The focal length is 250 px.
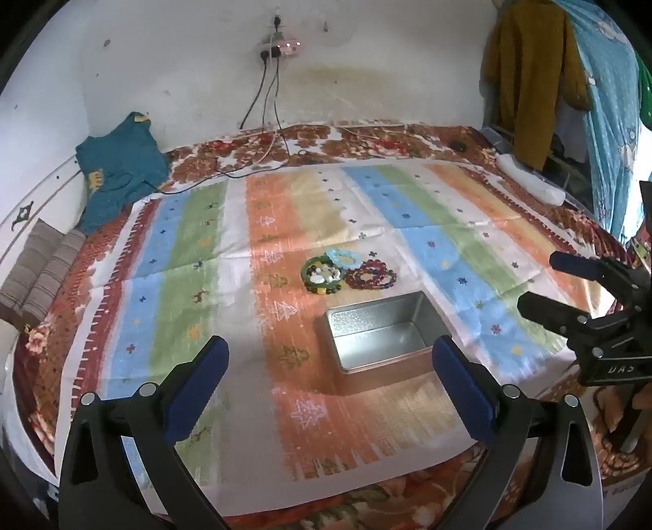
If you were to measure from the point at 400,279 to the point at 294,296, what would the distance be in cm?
18.9

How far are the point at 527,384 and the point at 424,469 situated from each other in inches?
8.77

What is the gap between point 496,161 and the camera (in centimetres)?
95.7

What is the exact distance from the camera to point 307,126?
38.51 inches

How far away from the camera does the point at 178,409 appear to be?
0.062m

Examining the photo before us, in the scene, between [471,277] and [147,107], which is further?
[147,107]

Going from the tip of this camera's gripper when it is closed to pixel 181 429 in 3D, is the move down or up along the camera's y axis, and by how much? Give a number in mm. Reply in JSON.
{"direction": "down", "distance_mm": 19}

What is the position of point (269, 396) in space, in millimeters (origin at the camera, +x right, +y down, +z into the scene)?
(-75, 156, 271)

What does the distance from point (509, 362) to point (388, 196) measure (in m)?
0.518

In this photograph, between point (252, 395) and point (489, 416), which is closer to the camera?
point (489, 416)

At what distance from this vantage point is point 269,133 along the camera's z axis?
95.4 centimetres

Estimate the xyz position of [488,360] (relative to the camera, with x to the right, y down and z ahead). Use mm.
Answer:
(236, 136, 302)

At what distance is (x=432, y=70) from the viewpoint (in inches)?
35.45

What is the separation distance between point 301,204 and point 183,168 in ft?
1.870

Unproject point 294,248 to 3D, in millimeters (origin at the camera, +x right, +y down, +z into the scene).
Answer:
(-71, -41, 492)

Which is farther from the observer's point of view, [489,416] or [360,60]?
[360,60]

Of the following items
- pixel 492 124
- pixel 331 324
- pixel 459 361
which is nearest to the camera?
pixel 459 361

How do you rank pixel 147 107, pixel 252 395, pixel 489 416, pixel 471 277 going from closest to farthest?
1. pixel 489 416
2. pixel 252 395
3. pixel 471 277
4. pixel 147 107

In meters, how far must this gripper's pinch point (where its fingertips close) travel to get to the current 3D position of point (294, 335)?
0.231

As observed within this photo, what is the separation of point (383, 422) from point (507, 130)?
150.6 centimetres

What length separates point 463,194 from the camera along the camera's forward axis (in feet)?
2.358

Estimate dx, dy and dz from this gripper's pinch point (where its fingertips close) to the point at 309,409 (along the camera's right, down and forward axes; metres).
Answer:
(-0.025, 0.132, 0.133)

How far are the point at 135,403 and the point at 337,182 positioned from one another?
2.392 feet

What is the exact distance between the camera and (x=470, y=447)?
0.186 meters

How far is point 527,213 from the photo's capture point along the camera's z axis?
0.673 m

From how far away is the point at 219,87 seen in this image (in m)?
0.785

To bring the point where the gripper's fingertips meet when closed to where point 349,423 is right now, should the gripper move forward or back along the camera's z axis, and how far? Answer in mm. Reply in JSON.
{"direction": "forward", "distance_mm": 118}
